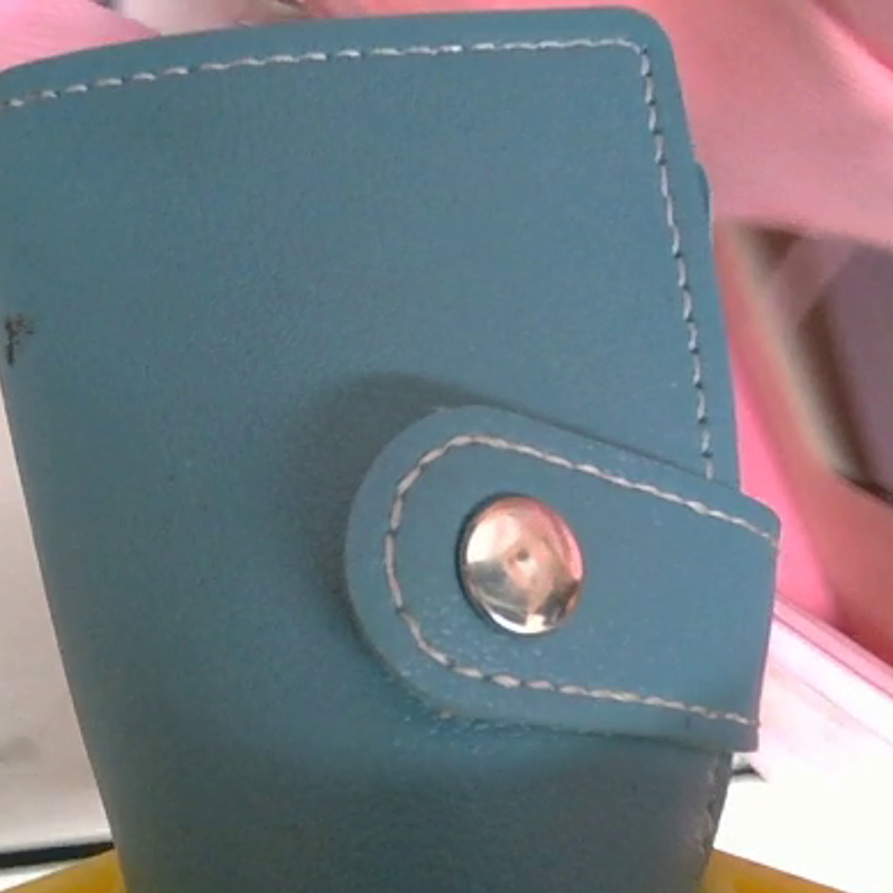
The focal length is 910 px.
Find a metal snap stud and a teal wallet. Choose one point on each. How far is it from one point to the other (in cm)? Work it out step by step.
Metal snap stud: at (518, 546), depth ≈ 5.9 cm
Teal wallet: at (339, 288), depth ≈ 5.9 cm
Gap across the image ≈ 2.0 cm
Depth gap = 5.9 − 5.9 = 0.0 cm
Straight-line distance = √(gap across the image² + depth gap²) = √(2.0² + 0.0²) = 2.0 cm
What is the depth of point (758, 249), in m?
0.152
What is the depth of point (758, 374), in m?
0.167
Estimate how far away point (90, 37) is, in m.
0.176
